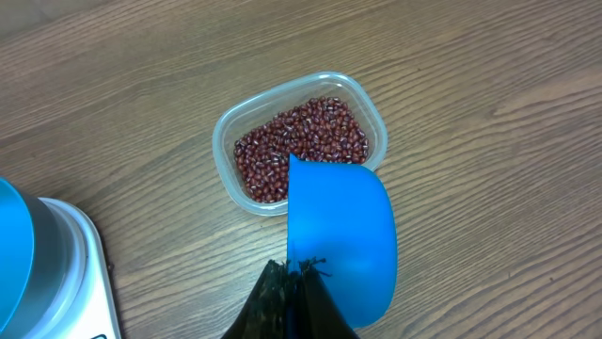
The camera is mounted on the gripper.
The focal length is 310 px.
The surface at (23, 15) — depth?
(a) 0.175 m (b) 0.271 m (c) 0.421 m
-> (c)
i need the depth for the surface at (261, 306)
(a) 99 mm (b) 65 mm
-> (b)
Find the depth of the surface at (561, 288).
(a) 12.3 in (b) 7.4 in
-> (a)
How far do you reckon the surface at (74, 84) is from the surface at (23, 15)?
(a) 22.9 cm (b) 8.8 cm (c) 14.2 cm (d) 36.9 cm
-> (c)
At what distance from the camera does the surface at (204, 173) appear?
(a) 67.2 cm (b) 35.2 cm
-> (b)
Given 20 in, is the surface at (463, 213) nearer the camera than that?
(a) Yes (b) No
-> (a)
